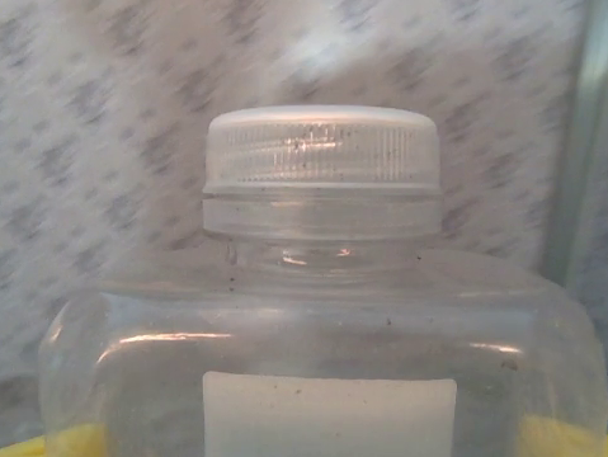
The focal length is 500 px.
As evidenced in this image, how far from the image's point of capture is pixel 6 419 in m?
0.701

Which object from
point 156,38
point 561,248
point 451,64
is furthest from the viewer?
point 561,248

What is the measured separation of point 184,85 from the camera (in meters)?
0.537

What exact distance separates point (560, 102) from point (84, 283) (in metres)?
0.619

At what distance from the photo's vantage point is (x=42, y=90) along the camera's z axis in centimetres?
52.7

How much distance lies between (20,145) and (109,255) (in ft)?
0.522

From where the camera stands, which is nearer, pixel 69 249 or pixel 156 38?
pixel 156 38

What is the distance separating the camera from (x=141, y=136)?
55.6cm

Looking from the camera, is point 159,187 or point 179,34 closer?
point 179,34

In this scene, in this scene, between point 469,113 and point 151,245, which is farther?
point 151,245

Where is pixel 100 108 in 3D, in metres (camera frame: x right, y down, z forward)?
(-0.219, -0.129, 0.539)

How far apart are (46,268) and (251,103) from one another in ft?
1.093

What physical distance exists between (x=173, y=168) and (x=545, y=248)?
48.8 centimetres

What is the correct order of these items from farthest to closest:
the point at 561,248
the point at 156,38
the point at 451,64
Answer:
the point at 561,248 → the point at 451,64 → the point at 156,38

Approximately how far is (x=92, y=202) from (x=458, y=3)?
0.460 metres

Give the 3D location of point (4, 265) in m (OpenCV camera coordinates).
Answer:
(-0.374, 0.047, 0.612)

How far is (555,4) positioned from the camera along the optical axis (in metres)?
0.530

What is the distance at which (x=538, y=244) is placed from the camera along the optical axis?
660mm

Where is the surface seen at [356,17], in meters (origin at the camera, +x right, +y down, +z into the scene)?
(0.053, -0.217, 0.521)

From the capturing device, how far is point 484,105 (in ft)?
1.880

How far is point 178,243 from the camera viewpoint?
2.025ft

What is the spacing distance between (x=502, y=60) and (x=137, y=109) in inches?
15.77

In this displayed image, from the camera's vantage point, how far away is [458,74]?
1.820 feet
